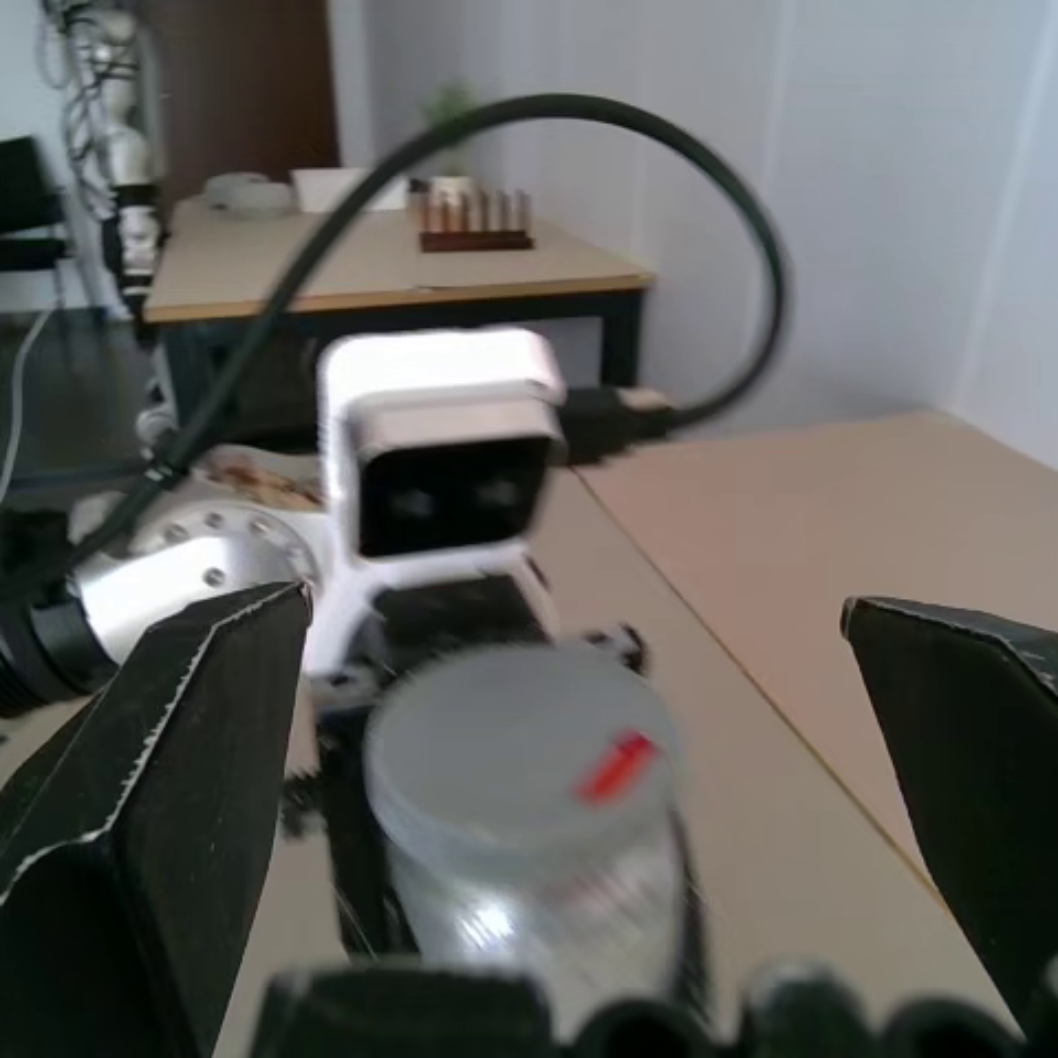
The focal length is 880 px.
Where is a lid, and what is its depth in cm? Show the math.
Position in the image: (516, 759)
Edges: (366, 764), (677, 755)
Span in pixels = √((677 - 366)² + (764 - 755)²) = 311 px
True span ≈ 4.9 cm
Distance = focal length × true span / span in pixels = 880 × 4.9 / 311 = 13.9 cm
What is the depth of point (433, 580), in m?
0.21
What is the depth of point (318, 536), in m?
0.23
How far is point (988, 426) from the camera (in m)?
0.86
